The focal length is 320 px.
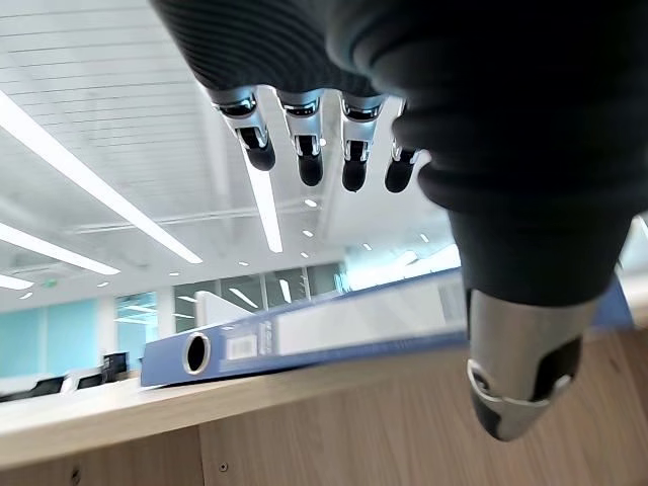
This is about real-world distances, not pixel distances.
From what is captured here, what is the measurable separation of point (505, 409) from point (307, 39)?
4.04 inches

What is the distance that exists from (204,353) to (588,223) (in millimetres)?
216

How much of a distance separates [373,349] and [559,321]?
0.364 feet

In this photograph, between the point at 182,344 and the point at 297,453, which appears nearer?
the point at 182,344

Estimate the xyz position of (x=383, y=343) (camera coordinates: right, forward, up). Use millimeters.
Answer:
(27, 165, -43)

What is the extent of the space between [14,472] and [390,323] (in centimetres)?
21.3

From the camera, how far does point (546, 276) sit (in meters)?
0.060

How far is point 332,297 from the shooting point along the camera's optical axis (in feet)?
0.610

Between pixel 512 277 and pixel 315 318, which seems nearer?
pixel 512 277

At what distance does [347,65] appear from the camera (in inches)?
2.80

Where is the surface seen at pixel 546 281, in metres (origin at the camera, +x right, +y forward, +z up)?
(0.041, 0.061, -0.004)

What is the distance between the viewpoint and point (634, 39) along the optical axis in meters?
0.043

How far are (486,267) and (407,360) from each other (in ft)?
0.404

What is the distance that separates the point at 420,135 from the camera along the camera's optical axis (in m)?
0.061

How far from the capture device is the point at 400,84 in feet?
0.193

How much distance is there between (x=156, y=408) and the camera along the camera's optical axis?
153mm

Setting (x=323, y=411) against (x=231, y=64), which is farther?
(x=323, y=411)

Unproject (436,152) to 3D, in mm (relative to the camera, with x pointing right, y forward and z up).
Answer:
(20, 61, 21)

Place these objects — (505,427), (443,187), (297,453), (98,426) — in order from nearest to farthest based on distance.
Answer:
(443,187) < (505,427) < (98,426) < (297,453)

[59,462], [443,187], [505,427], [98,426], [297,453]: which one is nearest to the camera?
[443,187]

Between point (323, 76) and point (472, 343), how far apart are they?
3.38 inches

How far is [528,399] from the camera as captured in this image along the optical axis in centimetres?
7.6

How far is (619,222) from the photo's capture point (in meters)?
0.053
